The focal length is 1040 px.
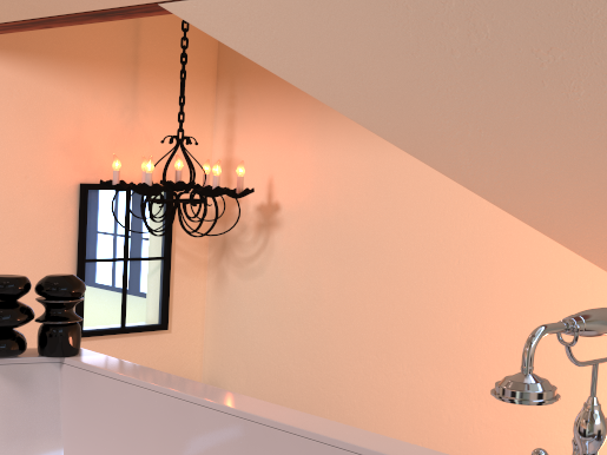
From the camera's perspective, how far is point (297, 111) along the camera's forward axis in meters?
4.31

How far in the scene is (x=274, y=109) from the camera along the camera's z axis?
14.5 ft

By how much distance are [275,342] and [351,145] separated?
93cm

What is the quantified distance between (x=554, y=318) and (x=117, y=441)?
1.56 m

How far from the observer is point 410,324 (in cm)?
385

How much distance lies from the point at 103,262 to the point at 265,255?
2.21ft

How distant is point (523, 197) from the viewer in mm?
2268

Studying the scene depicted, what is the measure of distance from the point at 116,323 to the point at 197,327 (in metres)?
0.43

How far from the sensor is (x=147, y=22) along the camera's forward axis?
176 inches

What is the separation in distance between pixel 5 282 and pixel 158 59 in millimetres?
2114

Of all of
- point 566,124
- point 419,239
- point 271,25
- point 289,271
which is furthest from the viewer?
point 289,271

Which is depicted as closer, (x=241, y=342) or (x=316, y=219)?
(x=316, y=219)

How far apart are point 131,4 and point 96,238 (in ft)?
5.77

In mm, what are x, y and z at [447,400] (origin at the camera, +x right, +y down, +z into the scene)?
(519, 623, 3731)

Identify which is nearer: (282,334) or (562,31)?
(562,31)

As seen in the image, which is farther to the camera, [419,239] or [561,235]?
[419,239]

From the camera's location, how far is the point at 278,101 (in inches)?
173

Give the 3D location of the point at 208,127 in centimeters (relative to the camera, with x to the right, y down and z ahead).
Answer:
(-42, -44, 470)

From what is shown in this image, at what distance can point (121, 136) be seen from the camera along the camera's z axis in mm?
4408

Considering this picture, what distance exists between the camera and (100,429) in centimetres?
253

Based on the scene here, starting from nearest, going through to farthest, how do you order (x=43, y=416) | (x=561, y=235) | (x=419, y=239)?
(x=561, y=235)
(x=43, y=416)
(x=419, y=239)

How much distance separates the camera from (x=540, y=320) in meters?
3.42

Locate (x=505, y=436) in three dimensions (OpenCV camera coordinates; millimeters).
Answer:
(693, 720, 3546)
